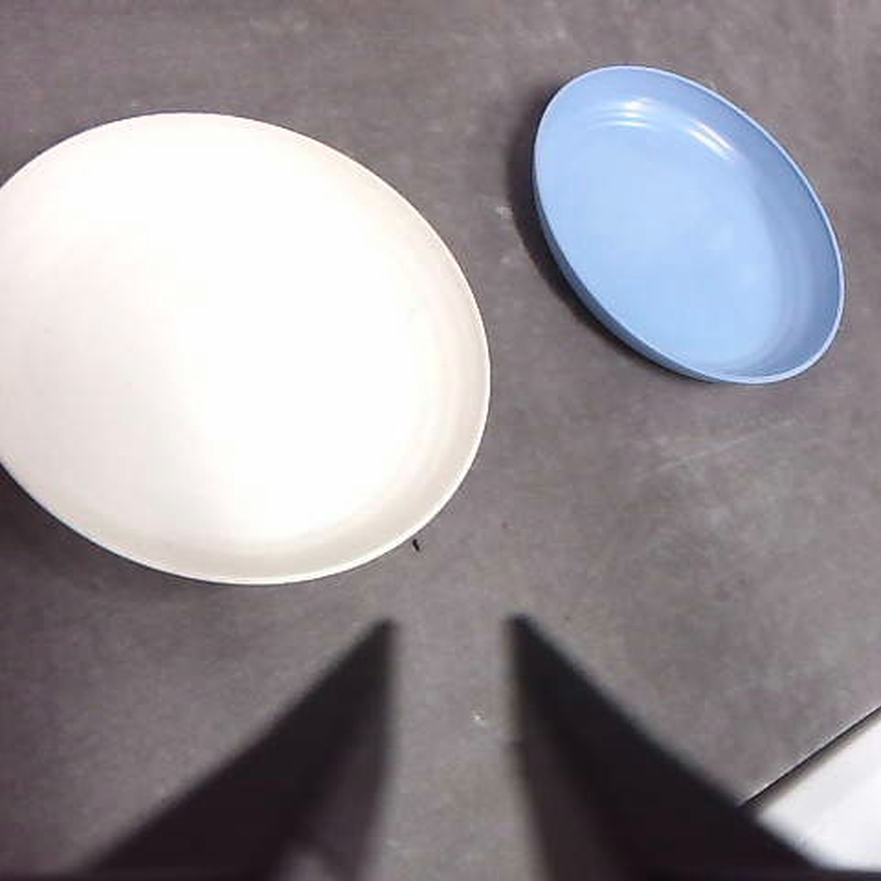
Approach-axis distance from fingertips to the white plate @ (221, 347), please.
Roughly 0.227 meters ahead of the tips.
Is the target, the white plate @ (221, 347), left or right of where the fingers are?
Easy: left.
